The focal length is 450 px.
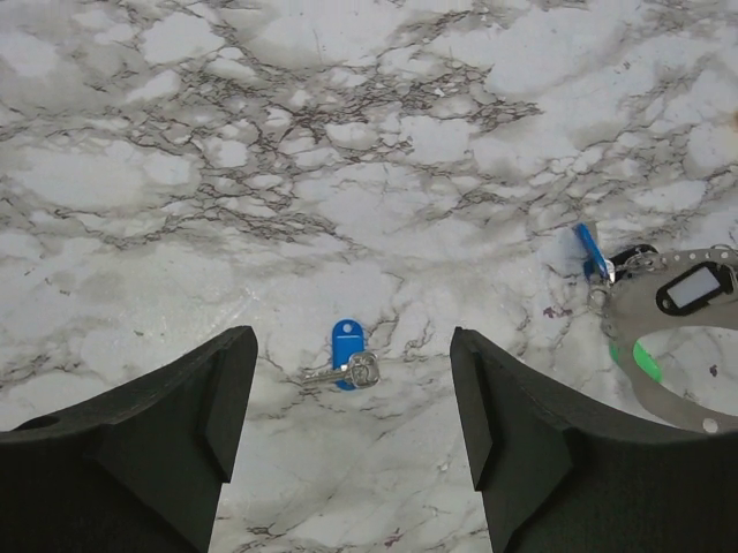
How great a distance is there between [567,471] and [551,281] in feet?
1.024

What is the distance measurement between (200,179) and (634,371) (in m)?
0.357

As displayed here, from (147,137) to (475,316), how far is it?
0.270 meters

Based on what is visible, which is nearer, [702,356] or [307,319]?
[307,319]

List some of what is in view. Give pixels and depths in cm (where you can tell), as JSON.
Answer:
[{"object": "loose blue-tagged key", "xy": [346, 360], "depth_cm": 31.5}, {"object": "keyring", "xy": [678, 404]}]

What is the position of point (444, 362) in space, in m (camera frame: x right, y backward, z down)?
(0.052, -0.329, 0.058)

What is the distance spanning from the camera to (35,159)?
0.990 feet

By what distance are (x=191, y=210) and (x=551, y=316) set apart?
0.278m

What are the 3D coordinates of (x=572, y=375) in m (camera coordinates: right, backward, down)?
(0.153, -0.344, 0.071)

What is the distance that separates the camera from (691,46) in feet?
1.386

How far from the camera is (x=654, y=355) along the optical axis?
1.178ft

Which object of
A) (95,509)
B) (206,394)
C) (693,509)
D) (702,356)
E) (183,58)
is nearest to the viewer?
(693,509)

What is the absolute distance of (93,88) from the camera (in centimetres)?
31.7

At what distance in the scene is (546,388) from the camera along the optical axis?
3.64 inches

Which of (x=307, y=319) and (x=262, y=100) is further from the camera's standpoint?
(x=262, y=100)

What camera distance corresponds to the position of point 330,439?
306 mm

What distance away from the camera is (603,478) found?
0.182 ft

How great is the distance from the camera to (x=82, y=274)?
0.968 feet
